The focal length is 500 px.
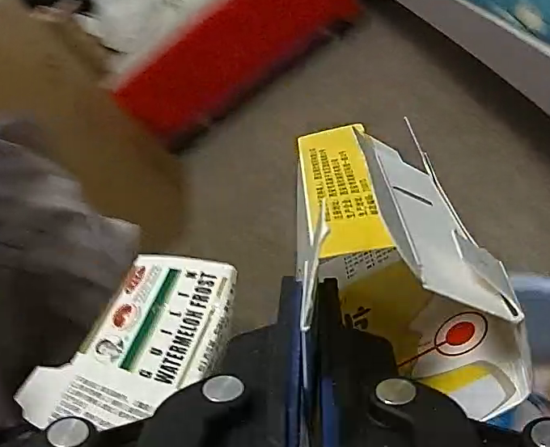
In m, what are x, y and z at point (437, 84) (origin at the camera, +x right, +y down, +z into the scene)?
(0.403, -0.341, 1.152)

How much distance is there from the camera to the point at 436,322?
107 millimetres

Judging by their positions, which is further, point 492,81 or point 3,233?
point 492,81

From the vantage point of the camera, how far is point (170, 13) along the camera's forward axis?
5.026 feet

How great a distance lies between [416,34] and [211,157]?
2.471ft

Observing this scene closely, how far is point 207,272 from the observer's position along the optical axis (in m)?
0.167

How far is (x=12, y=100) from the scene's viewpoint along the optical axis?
3.544 ft

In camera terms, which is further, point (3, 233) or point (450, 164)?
point (450, 164)

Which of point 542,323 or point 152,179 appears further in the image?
point 152,179

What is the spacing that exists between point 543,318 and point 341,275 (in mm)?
516

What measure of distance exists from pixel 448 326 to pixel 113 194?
129.9 centimetres

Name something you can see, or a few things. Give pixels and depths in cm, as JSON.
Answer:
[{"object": "Watermelon Frost box", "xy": [154, 349], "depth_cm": 15.5}]

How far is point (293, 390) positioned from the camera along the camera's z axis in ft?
0.265

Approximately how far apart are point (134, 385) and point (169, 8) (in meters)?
1.648

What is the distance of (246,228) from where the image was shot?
50.44 inches

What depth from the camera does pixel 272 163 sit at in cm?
138.3

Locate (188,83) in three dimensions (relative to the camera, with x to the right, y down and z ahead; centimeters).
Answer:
(-27.8, -43.5, 151.0)

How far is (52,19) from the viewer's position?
1.348m
